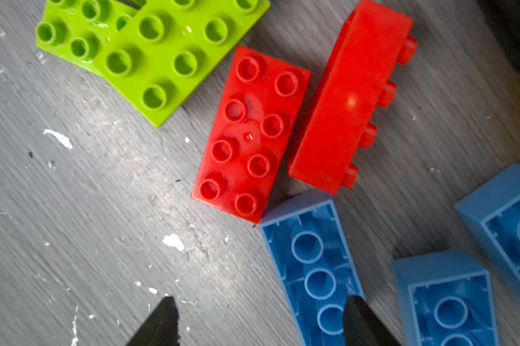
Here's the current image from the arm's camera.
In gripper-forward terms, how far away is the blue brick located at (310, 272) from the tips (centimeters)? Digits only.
2
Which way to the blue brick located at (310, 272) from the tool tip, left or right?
right
